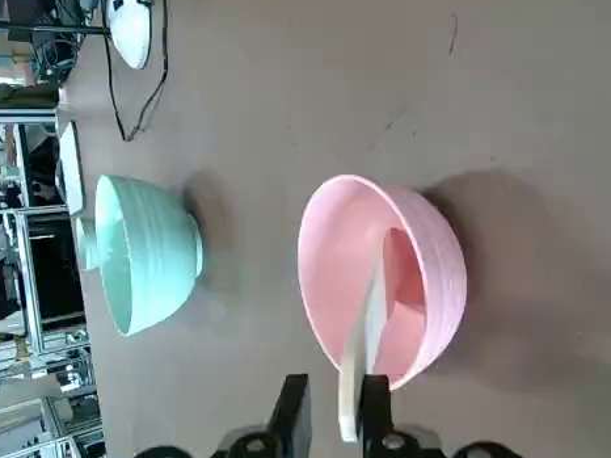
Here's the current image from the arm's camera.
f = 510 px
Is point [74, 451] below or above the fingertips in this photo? below
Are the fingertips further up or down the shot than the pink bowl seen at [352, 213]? down
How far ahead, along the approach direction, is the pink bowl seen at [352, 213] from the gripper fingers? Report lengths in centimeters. approximately 16.5 cm
